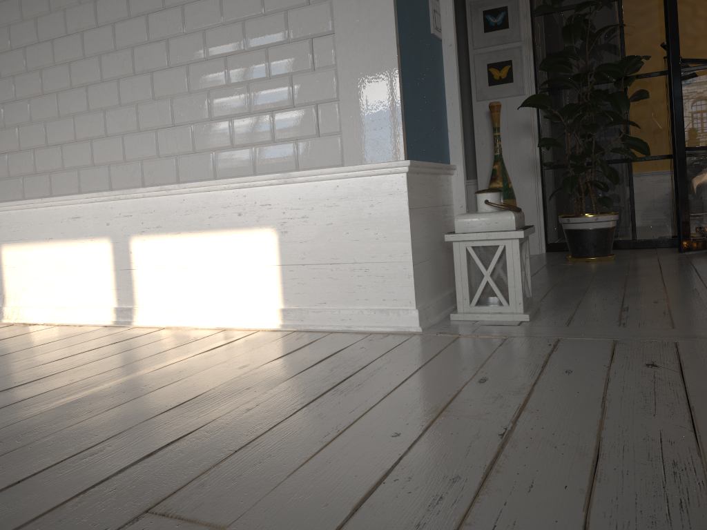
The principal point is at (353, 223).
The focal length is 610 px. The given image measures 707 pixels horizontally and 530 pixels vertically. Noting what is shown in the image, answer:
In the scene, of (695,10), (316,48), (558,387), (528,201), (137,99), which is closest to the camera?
(558,387)

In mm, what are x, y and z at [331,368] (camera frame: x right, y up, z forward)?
(-61, -409, 1723)

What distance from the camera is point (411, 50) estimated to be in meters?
2.24

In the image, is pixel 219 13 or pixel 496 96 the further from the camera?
pixel 496 96

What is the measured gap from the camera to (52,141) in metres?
2.83

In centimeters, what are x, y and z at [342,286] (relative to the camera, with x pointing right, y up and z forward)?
(-4, -23, 225)

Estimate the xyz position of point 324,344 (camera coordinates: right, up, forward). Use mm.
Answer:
(-98, -405, 2050)

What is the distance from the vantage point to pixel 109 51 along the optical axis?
8.70 ft

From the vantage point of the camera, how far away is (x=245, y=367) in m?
1.80

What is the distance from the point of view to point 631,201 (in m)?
4.36

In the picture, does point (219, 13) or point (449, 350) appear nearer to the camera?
point (449, 350)

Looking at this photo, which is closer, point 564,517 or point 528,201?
point 564,517

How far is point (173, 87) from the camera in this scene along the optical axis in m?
2.51

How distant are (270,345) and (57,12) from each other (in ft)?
6.12

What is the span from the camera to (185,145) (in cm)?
249

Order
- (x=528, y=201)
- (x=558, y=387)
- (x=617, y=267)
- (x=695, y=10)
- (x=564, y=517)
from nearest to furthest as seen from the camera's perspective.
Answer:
(x=564, y=517) → (x=558, y=387) → (x=617, y=267) → (x=695, y=10) → (x=528, y=201)

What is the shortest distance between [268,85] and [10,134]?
148 centimetres

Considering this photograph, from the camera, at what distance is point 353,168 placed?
2179 millimetres

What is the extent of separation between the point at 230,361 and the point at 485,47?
3.49m

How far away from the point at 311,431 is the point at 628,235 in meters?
3.77

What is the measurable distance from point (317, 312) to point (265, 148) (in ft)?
2.15

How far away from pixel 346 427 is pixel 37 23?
2.53 meters

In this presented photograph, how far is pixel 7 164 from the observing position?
297 centimetres
